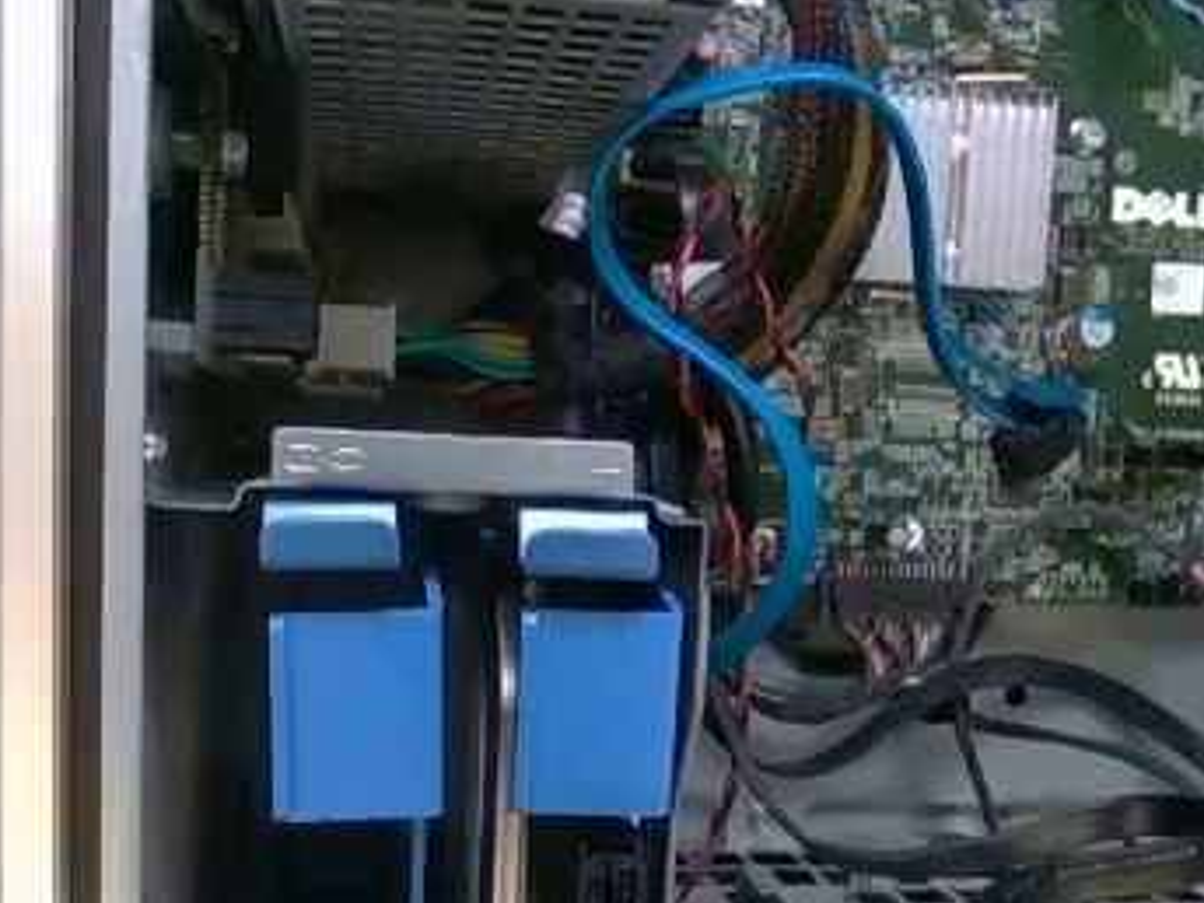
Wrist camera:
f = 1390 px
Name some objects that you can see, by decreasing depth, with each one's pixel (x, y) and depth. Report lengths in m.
1. silver heat sink: [988, 148]; 0.303 m
2. blue plastic latch: [596, 687]; 0.172 m
3. blue plastic latch: [355, 698]; 0.169 m
4. blue plastic latch: [579, 544]; 0.165 m
5. blue plastic latch: [306, 533]; 0.161 m

